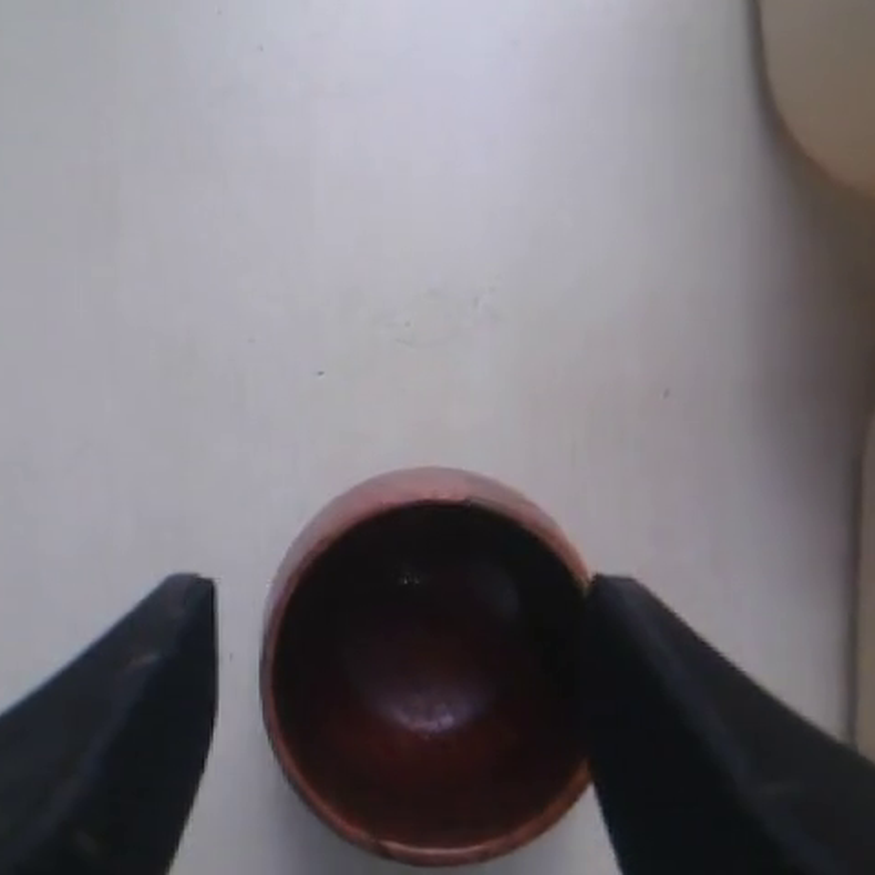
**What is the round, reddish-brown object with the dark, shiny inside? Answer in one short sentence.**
It is an open, empty cup or small bowl.

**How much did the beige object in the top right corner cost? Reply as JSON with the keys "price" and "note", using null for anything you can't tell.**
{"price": null, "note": "The price can't be told from the photo."}

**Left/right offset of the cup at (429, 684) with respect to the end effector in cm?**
0.7cm to the right to line up with the cup at (429, 684).

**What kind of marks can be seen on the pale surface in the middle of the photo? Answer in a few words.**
Small dark specks and faint scuffs.

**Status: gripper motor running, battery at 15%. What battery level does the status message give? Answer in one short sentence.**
The battery is at 15%.

